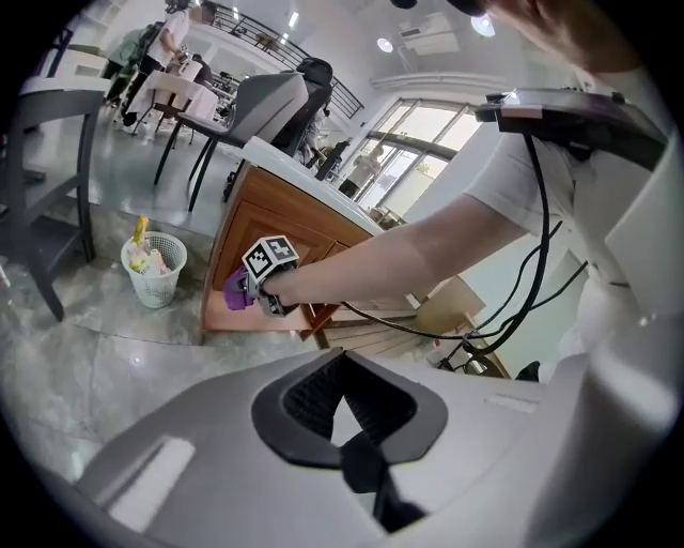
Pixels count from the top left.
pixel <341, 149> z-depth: 0.58 metres
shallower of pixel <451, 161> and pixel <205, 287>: pixel <205, 287>
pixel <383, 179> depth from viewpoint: 3.87 metres
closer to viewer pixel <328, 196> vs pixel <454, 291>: pixel <328, 196>
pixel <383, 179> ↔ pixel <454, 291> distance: 3.33 metres
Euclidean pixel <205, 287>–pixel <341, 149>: 0.71 metres
